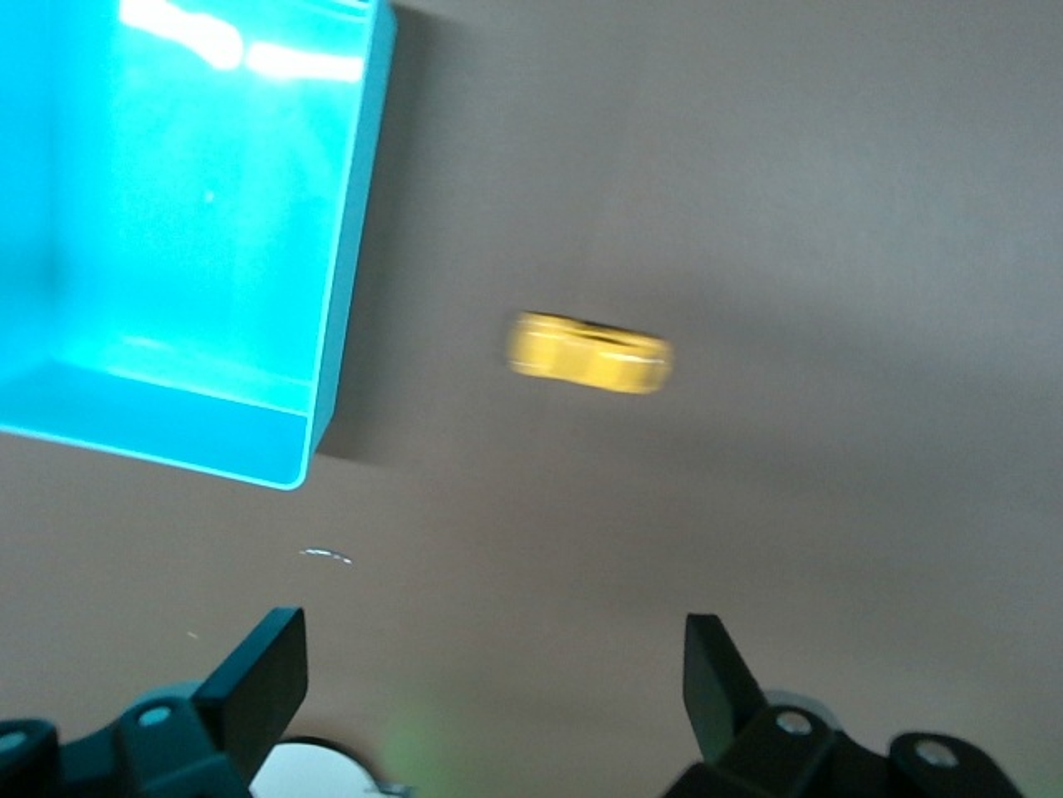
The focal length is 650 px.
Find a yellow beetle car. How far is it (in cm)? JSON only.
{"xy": [555, 348], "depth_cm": 50.1}
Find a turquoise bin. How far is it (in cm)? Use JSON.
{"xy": [190, 140], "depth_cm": 45.3}
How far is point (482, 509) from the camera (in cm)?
55.5
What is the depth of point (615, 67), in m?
0.441
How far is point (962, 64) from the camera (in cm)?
44.5
